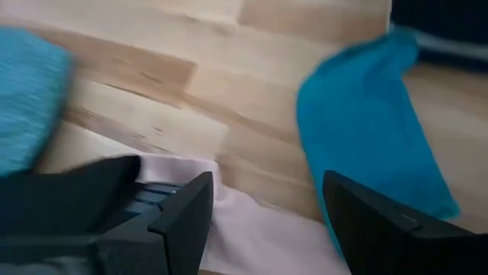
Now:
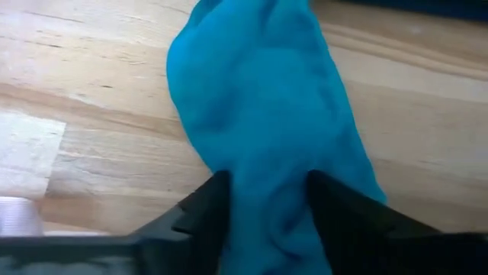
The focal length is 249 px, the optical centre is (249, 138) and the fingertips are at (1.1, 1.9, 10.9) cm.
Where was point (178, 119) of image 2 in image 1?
[297, 133]
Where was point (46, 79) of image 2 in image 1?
[222, 99]
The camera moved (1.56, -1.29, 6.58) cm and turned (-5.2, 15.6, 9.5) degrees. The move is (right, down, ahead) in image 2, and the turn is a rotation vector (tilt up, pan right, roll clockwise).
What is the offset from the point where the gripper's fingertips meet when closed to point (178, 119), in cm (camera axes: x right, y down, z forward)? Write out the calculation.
In image 1: (297, 133)
Lens distortion: small
Without the rotation = (297, 133) rotated by (5.2, -15.6, -9.5) degrees = (226, 108)
Disparity in x = 226 - 178 = 48 px
Pixels from centre = 226 - 249 = -23 px
Depth = (focal length · move right - pixels from centre · move ahead) / disparity = (249 · 1.56 - (-23) · 6.58) / 48 = (388.44 - (-151.34)) / 48 = 539.78 / 48 = 11.2 cm
Right of the camera = (x - centre x) · depth / focal length = (178 - 249) · 11.2 / 249 = -3.2 cm
Down from the camera = (y - centre y) · depth / focal length = (119 - 138) · 11.2 / 249 = -0.9 cm
From the fingertips = (right, down, depth) - fingertips = (-3.2, -0.9, 11.2) - (1.1, 1.9, 10.9) = (-4.3, -2.8, 0.3) cm
Between the fingers? no
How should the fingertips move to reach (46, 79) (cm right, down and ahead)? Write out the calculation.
In image 1: (222, 99)
Lens distortion: small
Without the rotation = (222, 99) rotated by (5.2, -15.6, -9.5) degrees = (140, 83)
Disparity in x = 140 - 46 = 94 px
Pixels from centre = 140 - 249 = -109 px
Depth = (focal length · move right - pixels from centre · move ahead) / disparity = (249 · 1.56 - (-109) · 6.58) / 94 = (388.44 - (-717.22)) / 94 = 1105.66 / 94 = 11.8 cm
Right of the camera ≈ -9.8 cm
Down from the camera ≈ -2.9 cm
From the fingertips = (right, down, depth) - fingertips = (-9.8, -2.9, 11.8) - (1.1, 1.9, 10.9) = (-10.9, -4.8, 0.9) cm
Between the fingers? no
